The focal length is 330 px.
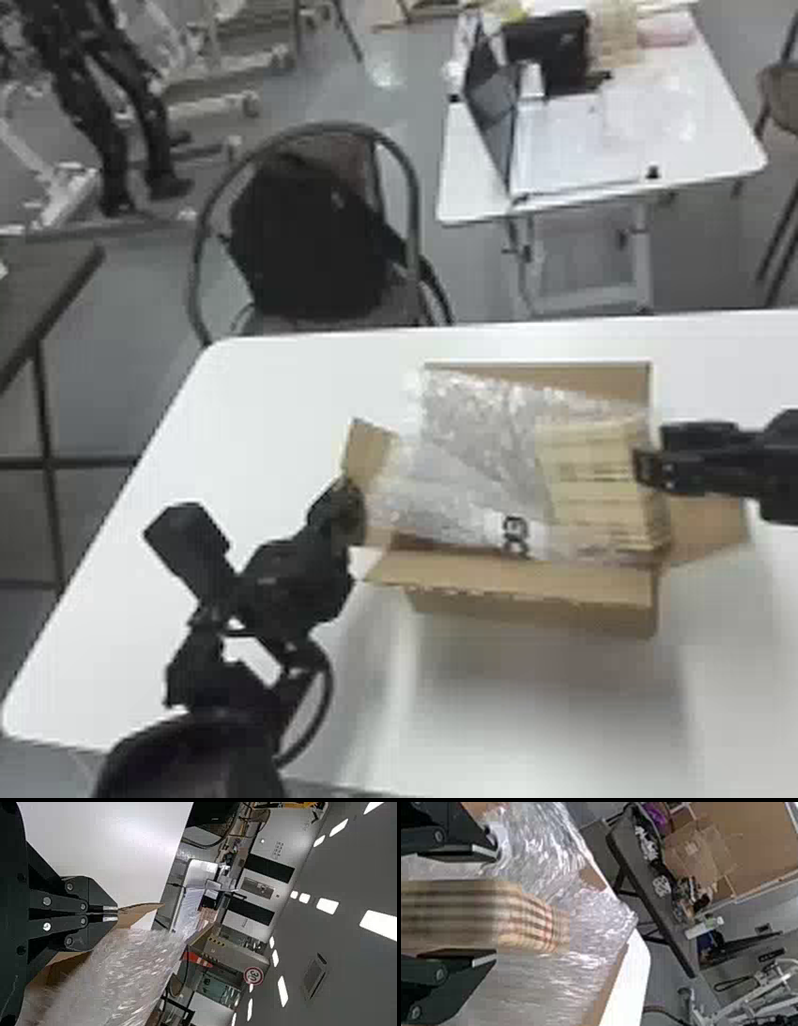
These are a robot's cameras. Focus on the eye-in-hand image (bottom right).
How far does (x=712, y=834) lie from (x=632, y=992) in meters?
1.270

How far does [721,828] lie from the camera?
3.203m

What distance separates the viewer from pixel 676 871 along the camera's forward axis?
1775 mm

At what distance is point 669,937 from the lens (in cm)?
138.5

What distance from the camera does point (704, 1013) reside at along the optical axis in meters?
3.601

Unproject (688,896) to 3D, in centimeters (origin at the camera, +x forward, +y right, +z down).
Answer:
(159.8, 44.9, -8.7)

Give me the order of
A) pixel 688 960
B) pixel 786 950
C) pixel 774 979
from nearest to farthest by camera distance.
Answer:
1. pixel 688 960
2. pixel 774 979
3. pixel 786 950

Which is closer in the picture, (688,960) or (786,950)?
(688,960)

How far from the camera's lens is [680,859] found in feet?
5.710

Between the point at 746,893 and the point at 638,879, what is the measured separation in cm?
263.7

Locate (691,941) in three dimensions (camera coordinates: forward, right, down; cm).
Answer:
(161.5, 46.7, 14.0)

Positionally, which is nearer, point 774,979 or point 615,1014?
point 615,1014

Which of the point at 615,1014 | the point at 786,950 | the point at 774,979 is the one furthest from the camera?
the point at 786,950

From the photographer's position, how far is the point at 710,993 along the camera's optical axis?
4.179m

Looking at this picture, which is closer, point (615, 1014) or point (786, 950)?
point (615, 1014)

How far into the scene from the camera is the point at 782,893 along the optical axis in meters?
4.840

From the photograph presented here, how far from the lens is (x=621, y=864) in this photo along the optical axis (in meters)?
1.273

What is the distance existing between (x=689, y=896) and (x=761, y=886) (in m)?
2.262

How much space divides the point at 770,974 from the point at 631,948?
310.3 cm

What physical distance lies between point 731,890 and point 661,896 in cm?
237.1

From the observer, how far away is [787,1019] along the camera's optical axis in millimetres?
2540

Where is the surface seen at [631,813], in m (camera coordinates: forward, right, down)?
(1.633, 0.166, -0.516)

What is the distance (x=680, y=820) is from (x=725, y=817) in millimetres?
449
